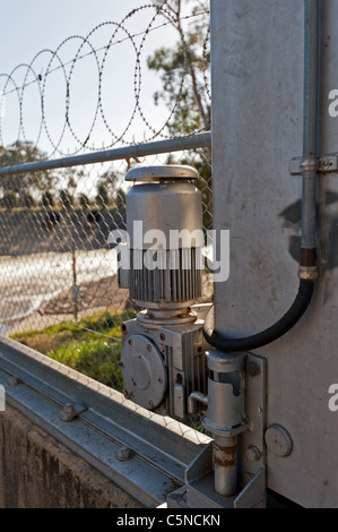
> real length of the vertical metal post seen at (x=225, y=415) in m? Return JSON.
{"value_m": 0.29}
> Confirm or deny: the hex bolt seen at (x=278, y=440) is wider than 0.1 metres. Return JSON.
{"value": false}
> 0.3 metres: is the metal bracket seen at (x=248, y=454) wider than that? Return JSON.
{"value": false}
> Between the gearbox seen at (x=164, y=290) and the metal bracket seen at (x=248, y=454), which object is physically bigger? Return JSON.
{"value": "gearbox"}
